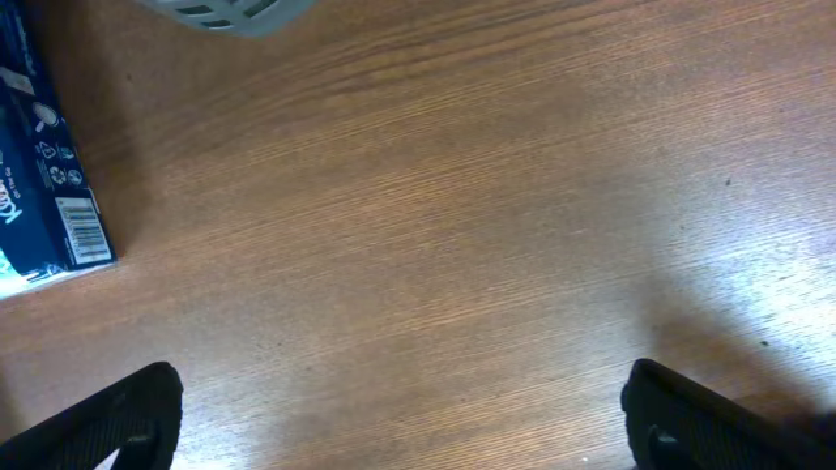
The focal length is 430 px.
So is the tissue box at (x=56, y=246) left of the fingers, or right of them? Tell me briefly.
left

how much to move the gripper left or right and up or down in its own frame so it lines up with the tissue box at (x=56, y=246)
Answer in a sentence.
It's 0.230 m to the left and 0.051 m down in the gripper's frame.

